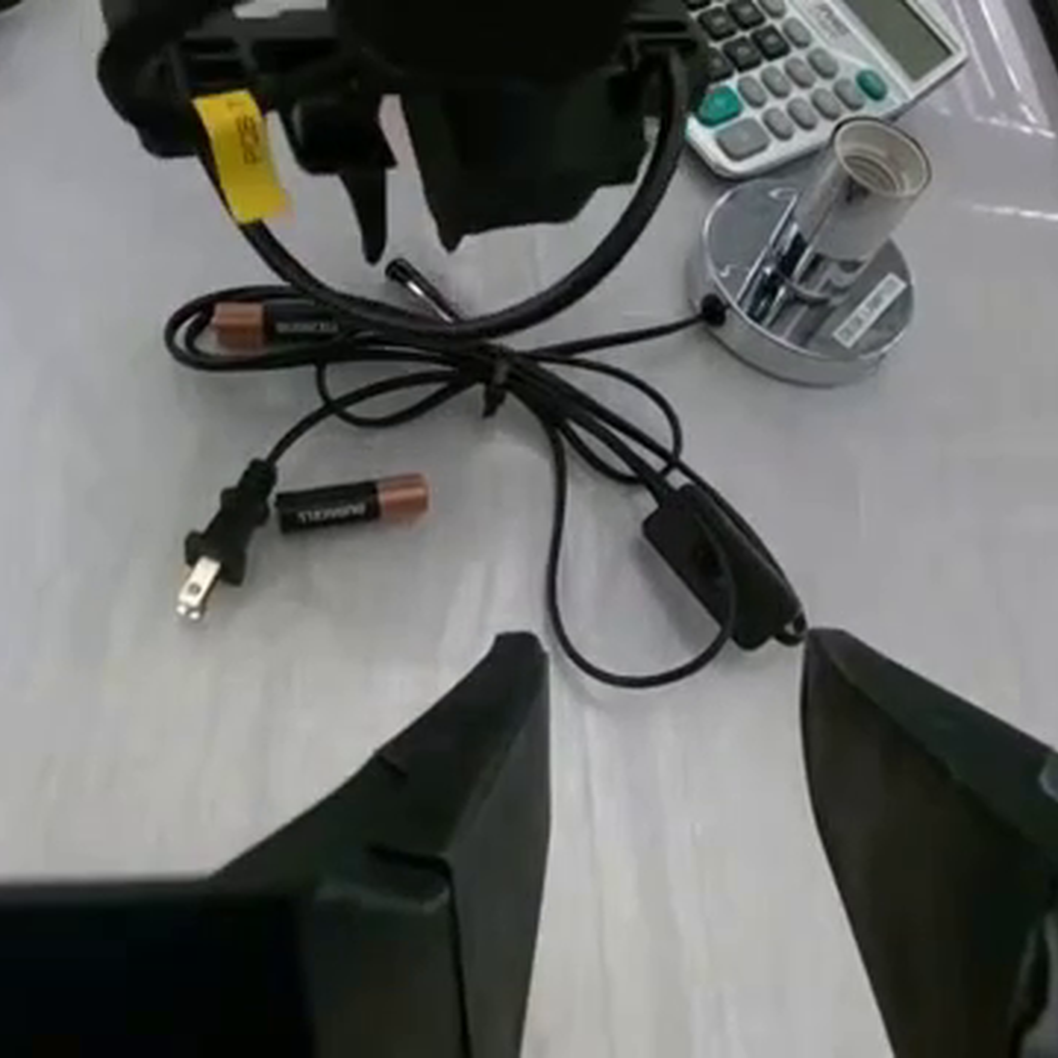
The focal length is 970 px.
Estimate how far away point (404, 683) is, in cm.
31.2
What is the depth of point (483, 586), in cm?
33.3
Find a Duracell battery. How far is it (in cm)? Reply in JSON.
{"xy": [371, 501], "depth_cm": 32.4}
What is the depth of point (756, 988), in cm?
29.7
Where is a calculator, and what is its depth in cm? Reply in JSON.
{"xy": [815, 60], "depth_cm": 46.3}
